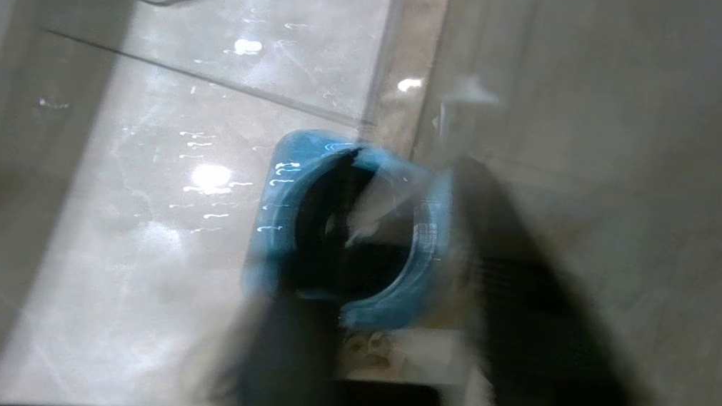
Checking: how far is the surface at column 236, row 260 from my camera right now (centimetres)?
About 42.3 centimetres

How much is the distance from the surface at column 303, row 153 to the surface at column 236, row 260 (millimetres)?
About 231 millimetres

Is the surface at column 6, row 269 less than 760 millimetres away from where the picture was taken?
Yes

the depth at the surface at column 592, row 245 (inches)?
About 18.7 inches

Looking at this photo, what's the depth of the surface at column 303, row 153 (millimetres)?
About 223 millimetres

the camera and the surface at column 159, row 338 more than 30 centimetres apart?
Yes

